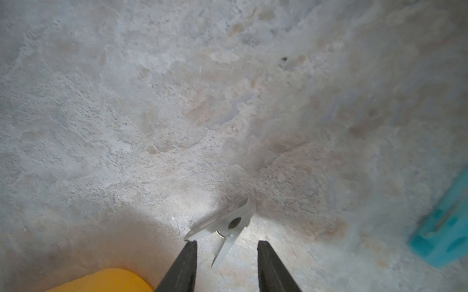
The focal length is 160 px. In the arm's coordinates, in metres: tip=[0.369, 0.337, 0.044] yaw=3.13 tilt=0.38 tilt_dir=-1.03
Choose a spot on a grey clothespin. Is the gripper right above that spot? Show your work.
Grey clothespin: at (243, 213)
Spot straight below the gripper: (236, 222)
Gap right in the image ≈ 0.005 m
Gap up in the image ≈ 0.007 m
Image right, in the arm's axes = (cos(yaw), sin(yaw)) = (cos(3.13), sin(3.13)) = (-1.000, 0.012)
Image up, in the arm's axes = (-sin(yaw), cos(yaw)) = (-0.012, -1.000)
Move = gap right * image right + gap up * image up = 0.005 * (-1.000, 0.012) + 0.007 * (-0.012, -1.000) = (-0.005, -0.007) m
Target = tip + move = (0.369, 0.337) + (-0.005, -0.007) = (0.364, 0.330) m
Distance to move = sqrt((-0.005)^2 + (-0.007)^2) = 0.009 m
Lined up (within 0.02 m)? 0.009 < 0.02, so yes
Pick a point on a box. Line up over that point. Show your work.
Box: at (101, 280)
Spot straight below the gripper: (236, 222)
Gap right in the image ≈ -0.105 m
Gap up in the image ≈ -0.048 m
Image right, in the arm's axes = (cos(yaw), sin(yaw)) = (cos(3.13), sin(3.13)) = (-1.000, 0.012)
Image up, in the arm's axes = (-sin(yaw), cos(yaw)) = (-0.012, -1.000)
Move = gap right * image right + gap up * image up = -0.105 * (-1.000, 0.012) + (-0.048) * (-0.012, -1.000) = (0.106, 0.047) m
Target = tip + move = (0.369, 0.337) + (0.106, 0.047) = (0.475, 0.384) m
Distance to move = sqrt(0.106^2 + 0.047^2) = 0.116 m
Lined up before the move (within 0.02 m)? 0.116 >= 0.02, so no
